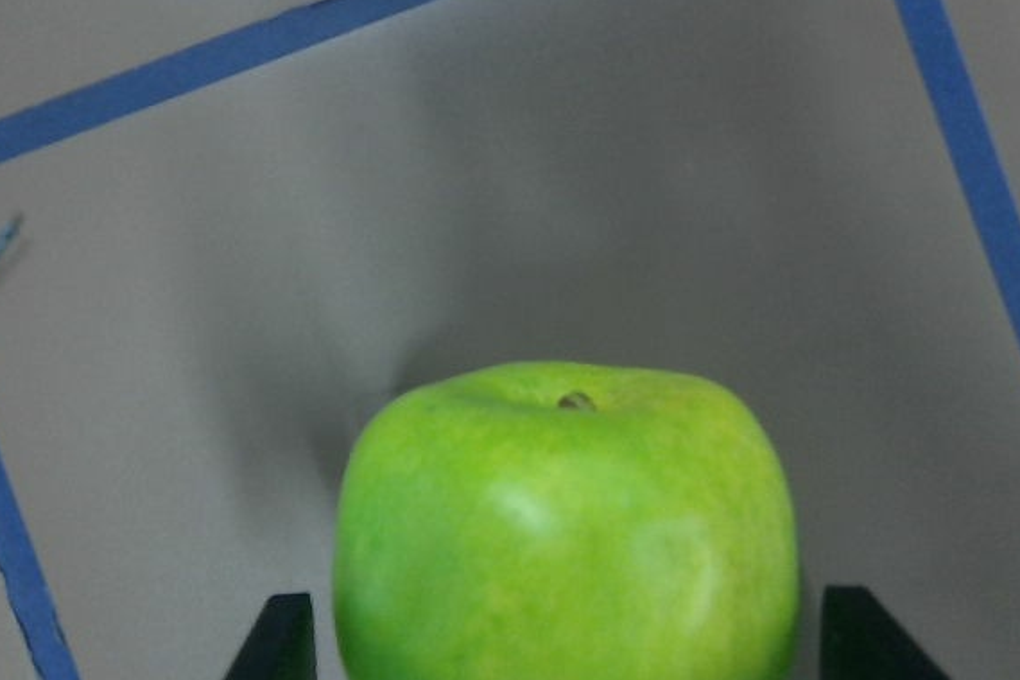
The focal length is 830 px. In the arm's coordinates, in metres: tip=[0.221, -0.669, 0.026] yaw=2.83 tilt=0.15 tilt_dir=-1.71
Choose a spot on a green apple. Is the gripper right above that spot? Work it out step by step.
Green apple: at (567, 562)
Spot straight below the gripper: (562, 608)
Offset right in the image ≈ -0.001 m
Offset up in the image ≈ 0.022 m
Image right, in the arm's axes = (cos(yaw), sin(yaw)) = (cos(2.83), sin(2.83)) = (-0.952, 0.307)
Image up, in the arm's axes = (-sin(yaw), cos(yaw)) = (-0.307, -0.952)
Move = offset right × image right + offset up × image up = -0.001 × (-0.952, 0.307) + 0.022 × (-0.307, -0.952) = (-0.006, -0.021) m
Goal = tip + move = (0.221, -0.669) + (-0.006, -0.021) = (0.215, -0.690) m
Length of the move = √((-0.006)² + (-0.021)²) = 0.022 m
Lined up (within 0.02 m)? 0.022 ≥ 0.02, so no
